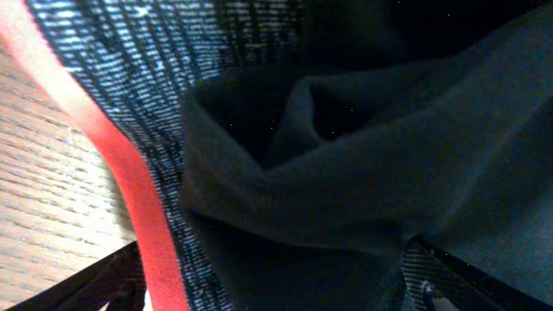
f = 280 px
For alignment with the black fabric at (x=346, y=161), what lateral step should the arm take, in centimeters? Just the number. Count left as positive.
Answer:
-2.0
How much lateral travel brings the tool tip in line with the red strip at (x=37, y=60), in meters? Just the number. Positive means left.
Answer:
0.059
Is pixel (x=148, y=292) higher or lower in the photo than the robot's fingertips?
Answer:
lower
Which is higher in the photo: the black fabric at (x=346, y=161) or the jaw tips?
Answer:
the black fabric at (x=346, y=161)
